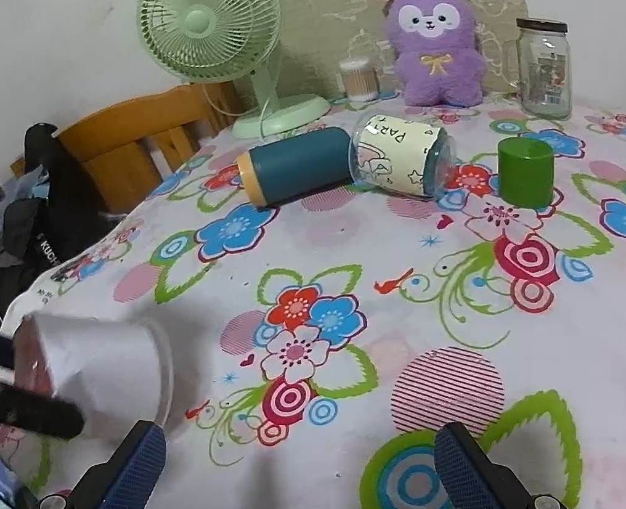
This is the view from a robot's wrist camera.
- How much is the distance from the point at (474, 479) to the point at (416, 362)? (in centimeters) Reply in plain English.
- ~12 cm
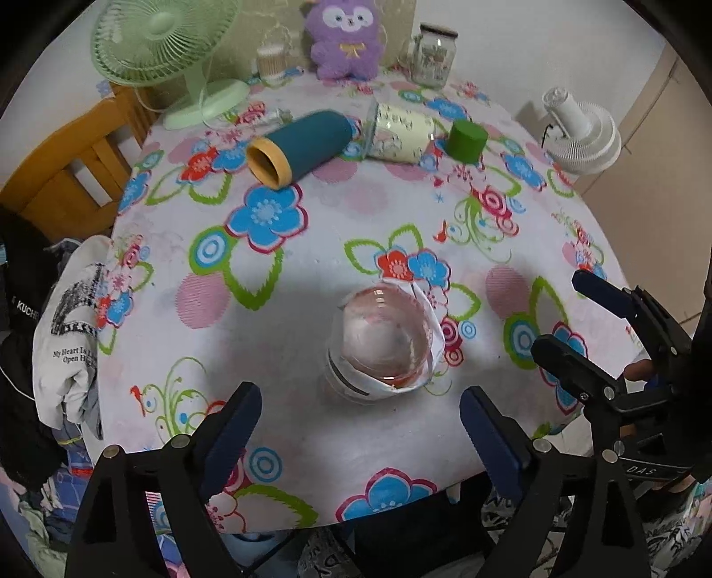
- How much is the distance from the point at (402, 385) to the point at (263, 283)? (in centimeters) Reply in plain English.
- ~15 cm
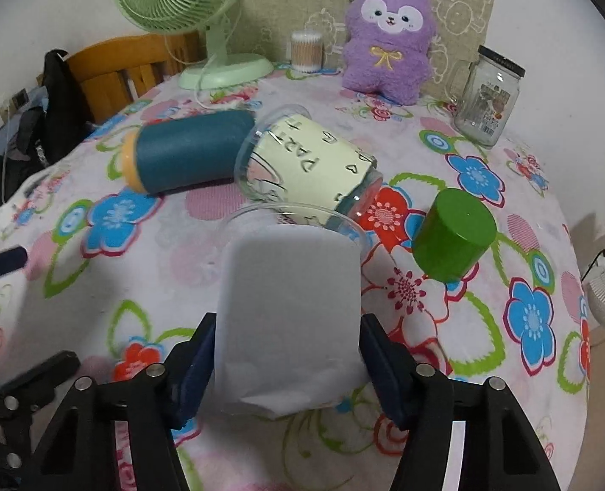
- How much is the distance from the point at (421, 357) to the point at (319, 386)? (in centimeters) Reply in plain English.
- ~8 cm
